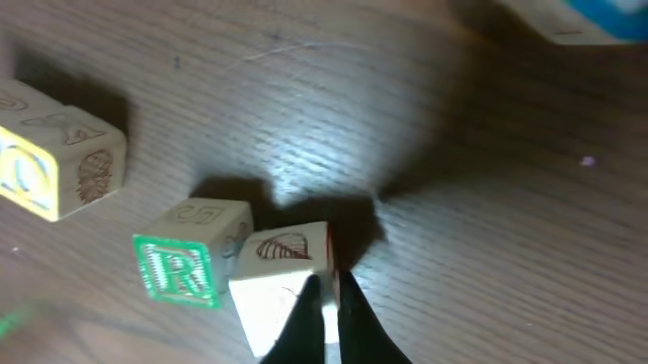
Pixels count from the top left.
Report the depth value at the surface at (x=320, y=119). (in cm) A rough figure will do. 11 centimeters
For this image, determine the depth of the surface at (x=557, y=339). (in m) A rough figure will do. 0.11 meters
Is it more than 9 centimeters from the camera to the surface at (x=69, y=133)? yes
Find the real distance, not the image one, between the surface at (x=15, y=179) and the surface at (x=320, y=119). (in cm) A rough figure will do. 11 centimeters
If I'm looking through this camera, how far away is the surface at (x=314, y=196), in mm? 120 millimeters
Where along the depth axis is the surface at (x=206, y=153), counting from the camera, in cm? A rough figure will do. 13 centimeters
